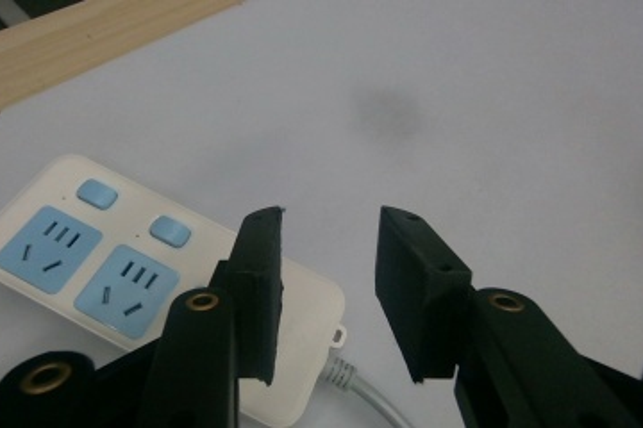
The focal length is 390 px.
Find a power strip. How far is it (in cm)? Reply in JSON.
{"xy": [90, 245], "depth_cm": 17.9}
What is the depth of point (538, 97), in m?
0.325
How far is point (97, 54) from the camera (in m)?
0.298
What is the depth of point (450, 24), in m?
0.353
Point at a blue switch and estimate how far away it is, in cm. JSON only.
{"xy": [95, 193], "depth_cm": 18.9}
